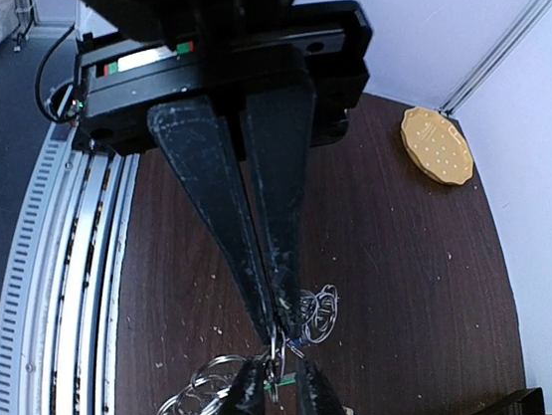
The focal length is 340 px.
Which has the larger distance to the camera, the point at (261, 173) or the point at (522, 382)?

the point at (522, 382)

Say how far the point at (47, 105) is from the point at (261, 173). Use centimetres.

52.0 centimetres

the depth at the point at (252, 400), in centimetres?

7.1 centimetres

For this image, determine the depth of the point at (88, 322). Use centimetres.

34.1 centimetres

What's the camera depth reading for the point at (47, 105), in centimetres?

43.5 centimetres

